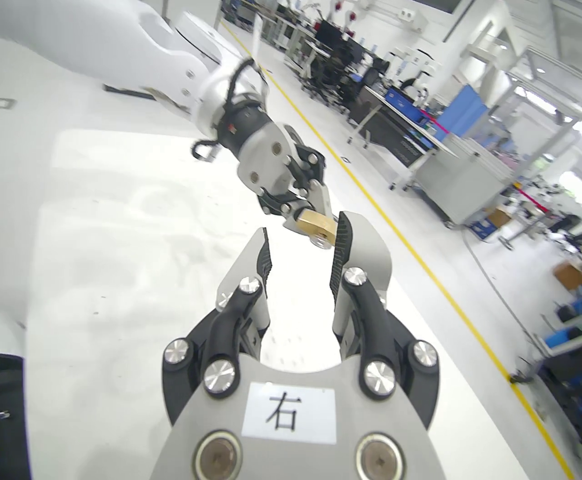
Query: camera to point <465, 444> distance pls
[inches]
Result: 12.3
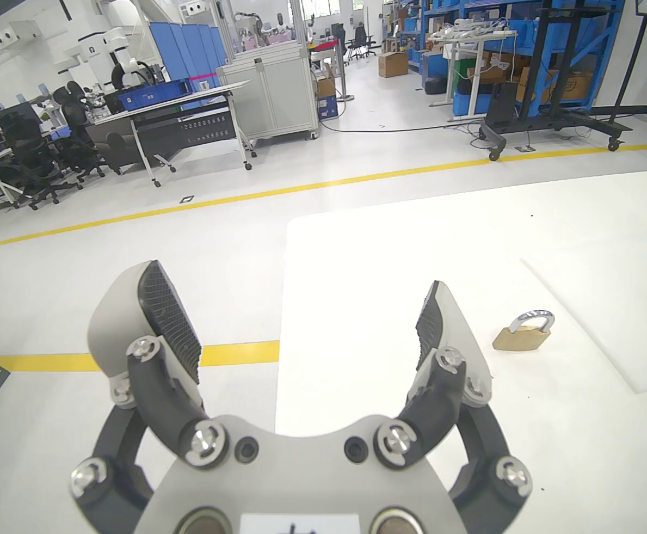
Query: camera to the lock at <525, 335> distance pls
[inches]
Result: 10.5
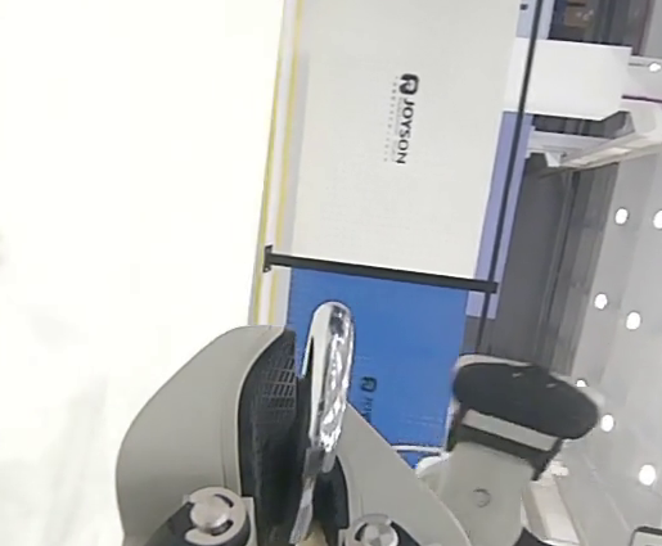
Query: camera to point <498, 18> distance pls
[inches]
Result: 117.5
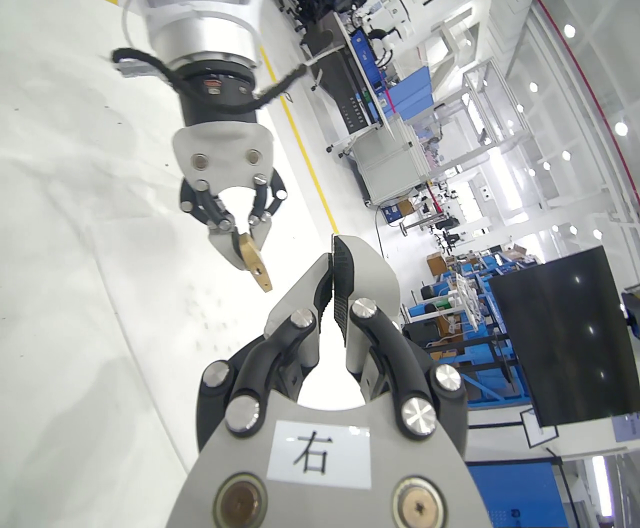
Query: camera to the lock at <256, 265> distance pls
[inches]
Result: 7.4
